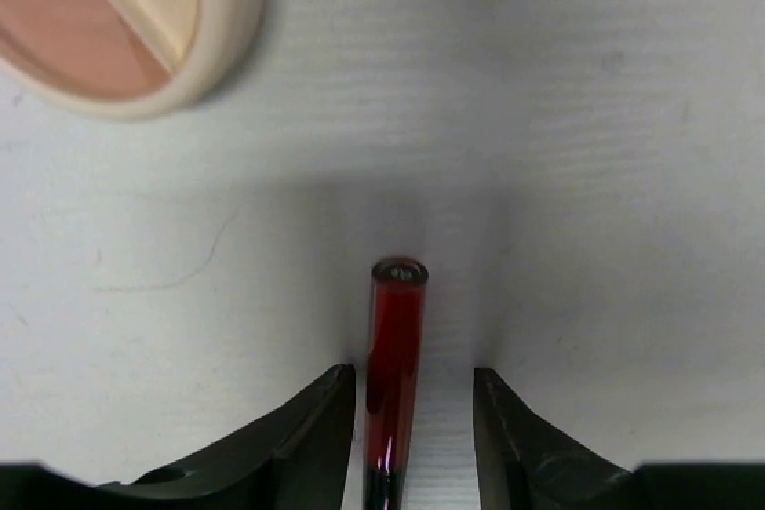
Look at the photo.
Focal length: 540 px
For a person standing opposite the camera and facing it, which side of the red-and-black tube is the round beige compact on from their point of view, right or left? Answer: Right.
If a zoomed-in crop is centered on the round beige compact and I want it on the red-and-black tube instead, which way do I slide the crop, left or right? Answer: Right.
